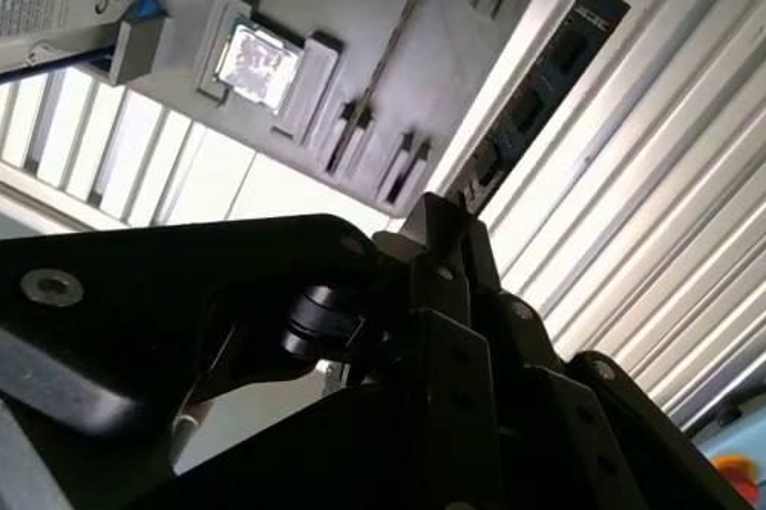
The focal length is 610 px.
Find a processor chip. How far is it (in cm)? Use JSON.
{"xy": [258, 66], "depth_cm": 30.5}
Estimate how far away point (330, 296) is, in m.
0.10
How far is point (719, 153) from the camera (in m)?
0.33
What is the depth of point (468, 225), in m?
0.15
